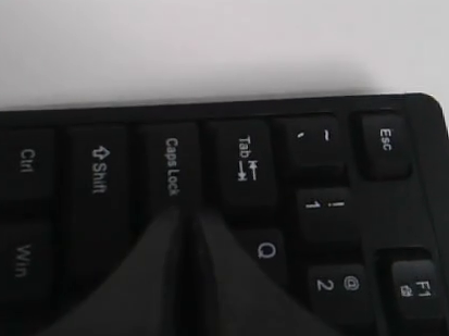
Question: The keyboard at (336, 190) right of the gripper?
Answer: yes

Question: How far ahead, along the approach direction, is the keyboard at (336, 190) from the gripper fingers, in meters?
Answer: 0.022

